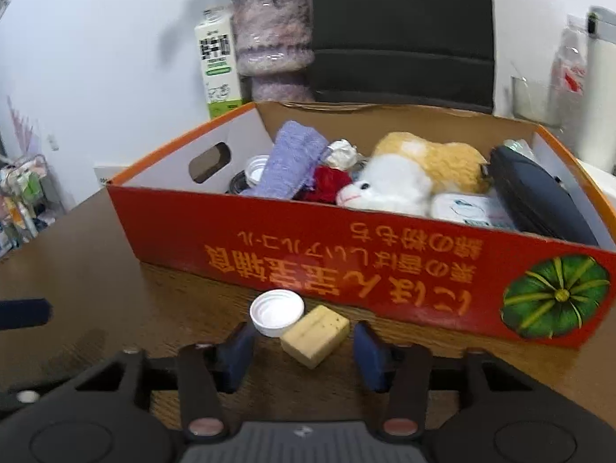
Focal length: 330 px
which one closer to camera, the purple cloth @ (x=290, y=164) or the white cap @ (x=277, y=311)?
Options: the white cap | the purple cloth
the white cap
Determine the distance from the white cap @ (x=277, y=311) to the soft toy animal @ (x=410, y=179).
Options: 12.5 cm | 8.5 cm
12.5 cm
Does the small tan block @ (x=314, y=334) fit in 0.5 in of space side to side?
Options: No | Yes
No
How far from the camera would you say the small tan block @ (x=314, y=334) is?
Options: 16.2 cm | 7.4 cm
16.2 cm
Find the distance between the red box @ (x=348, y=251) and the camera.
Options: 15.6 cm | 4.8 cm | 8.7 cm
15.6 cm
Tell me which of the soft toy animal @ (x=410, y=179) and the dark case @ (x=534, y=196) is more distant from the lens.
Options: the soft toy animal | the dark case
the soft toy animal
